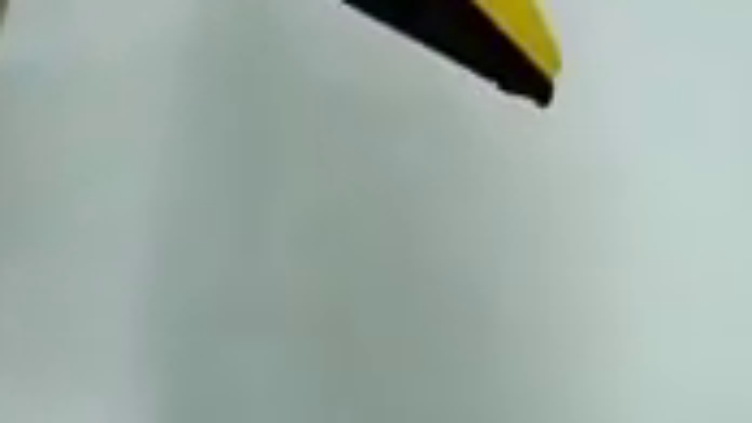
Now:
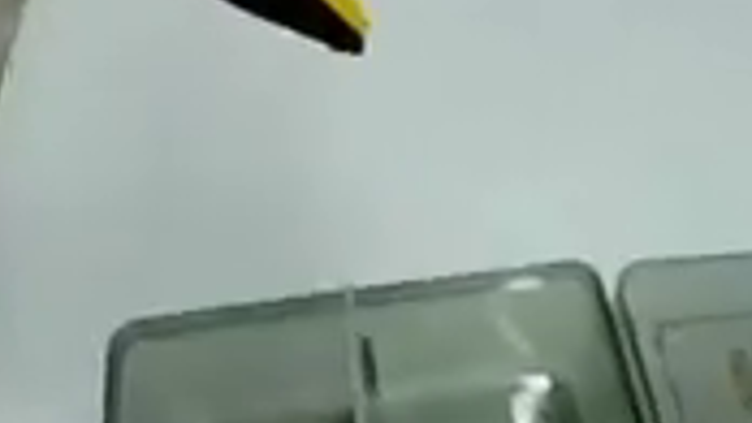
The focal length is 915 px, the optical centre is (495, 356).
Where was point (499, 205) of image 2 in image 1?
[741, 276]
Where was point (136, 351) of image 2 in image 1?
out of view
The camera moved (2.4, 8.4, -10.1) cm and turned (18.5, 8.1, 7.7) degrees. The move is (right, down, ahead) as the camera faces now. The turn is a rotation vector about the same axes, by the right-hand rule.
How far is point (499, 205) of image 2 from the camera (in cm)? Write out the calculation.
Match in image 1: (741, 276)
Lens distortion: small
Corrected for the turn = (741, 276) rotated by (-18.5, -8.1, -7.7) degrees = (616, 550)
Disparity in y = 550 - 205 = 345 px
Pixels from centre = 550 - 356 = 194 px
Depth = (focal length × move down - pixels from centre × move ahead) / disparity = (915 × 8.4 - 194 × (-10.1)) / 345 = (7686 - (-1959.4)) / 345 = 9645.4 / 345 = 28.0 cm
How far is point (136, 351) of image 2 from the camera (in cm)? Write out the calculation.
Match in image 1: out of view, so can't triangulate
Depth ≈ 19.8 cm
